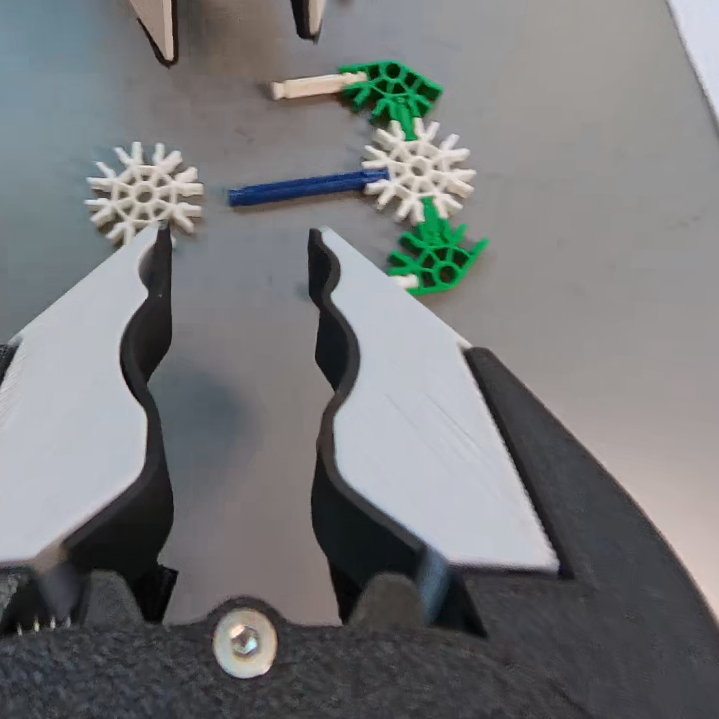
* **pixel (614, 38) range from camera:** 22.1 centimeters
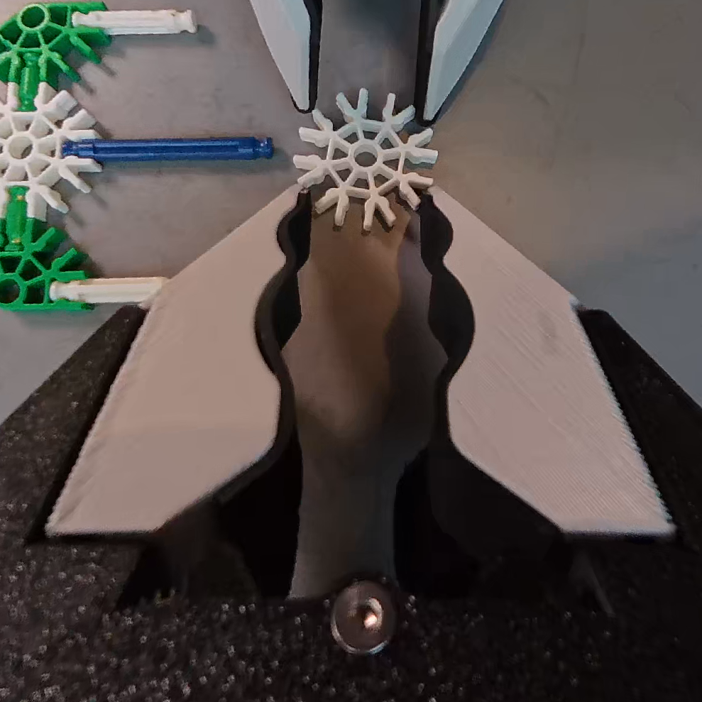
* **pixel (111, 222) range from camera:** 15.2 centimeters
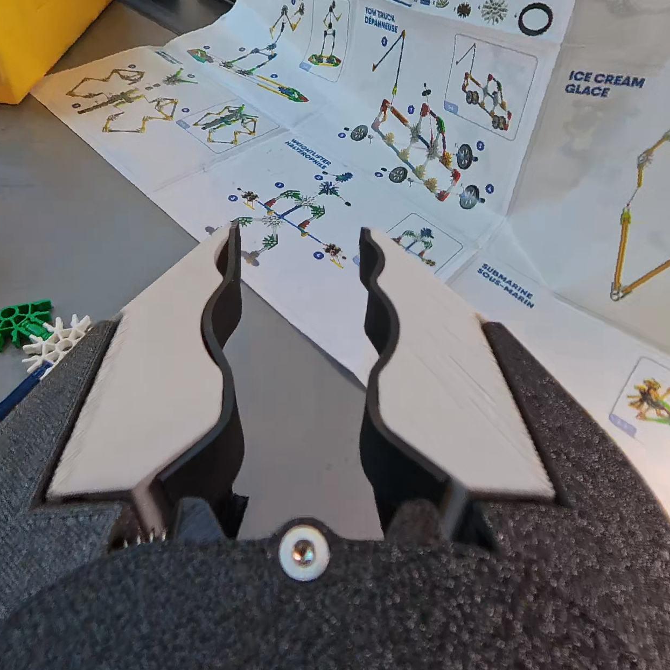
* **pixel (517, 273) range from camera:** 30.3 centimeters
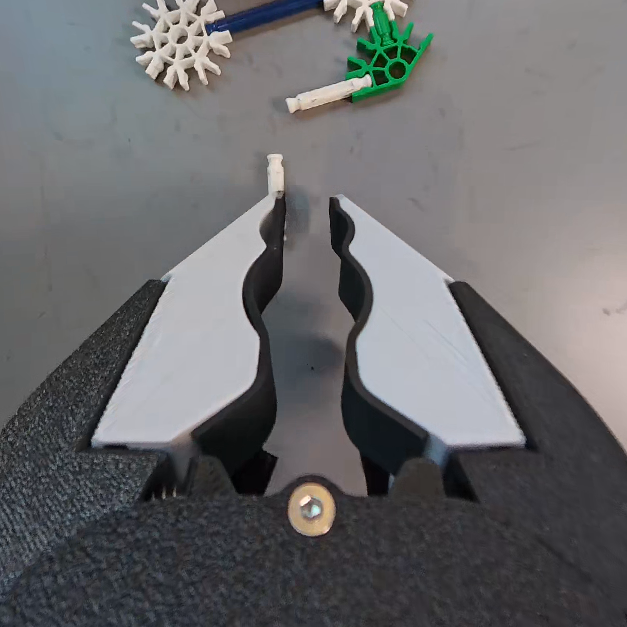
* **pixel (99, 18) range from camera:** 14.8 centimeters
